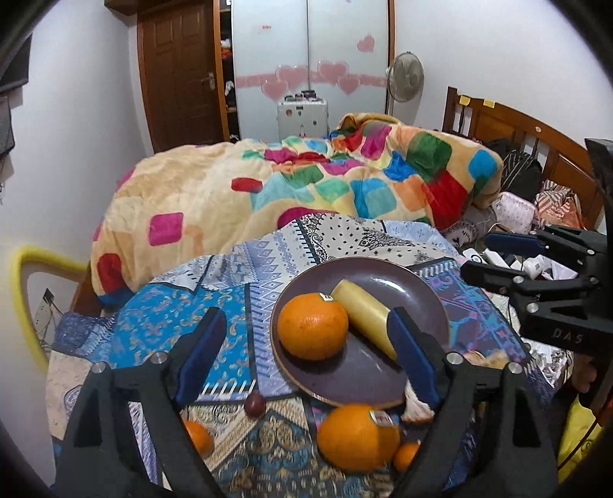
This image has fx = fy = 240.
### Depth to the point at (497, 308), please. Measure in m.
0.245 m

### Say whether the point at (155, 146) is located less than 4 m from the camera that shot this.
yes

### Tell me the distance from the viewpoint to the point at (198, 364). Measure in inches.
2.7 in

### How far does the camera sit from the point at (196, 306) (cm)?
27.0 cm

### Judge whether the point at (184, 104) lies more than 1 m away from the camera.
yes

